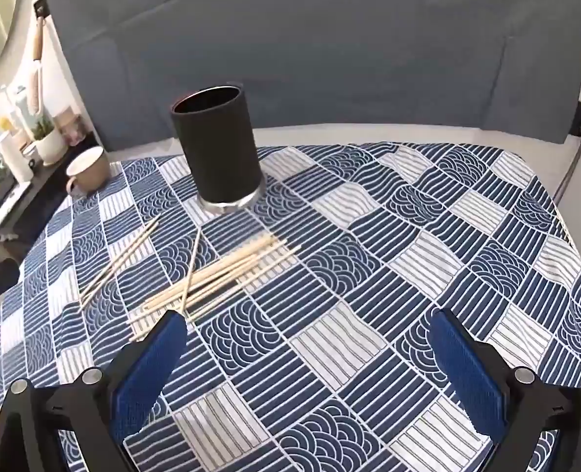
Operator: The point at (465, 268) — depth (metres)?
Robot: The camera is separated from the point at (465, 268) by 0.319 metres.
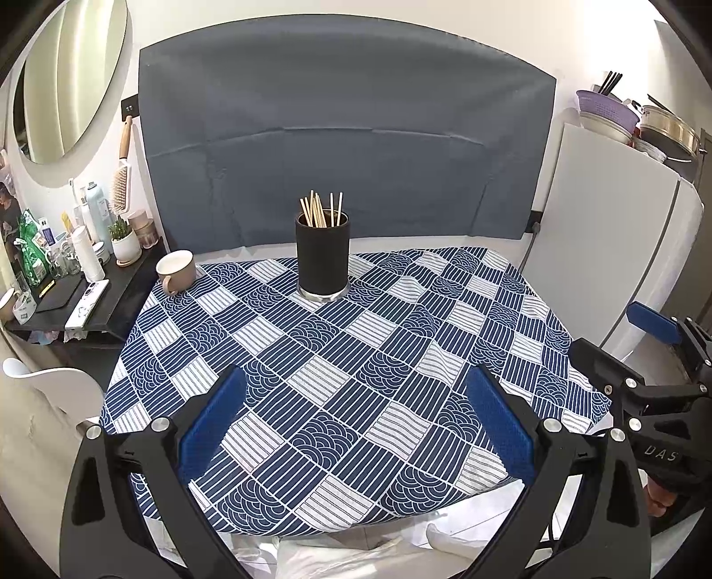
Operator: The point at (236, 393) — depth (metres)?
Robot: The camera is separated from the point at (236, 393) by 0.099 metres.
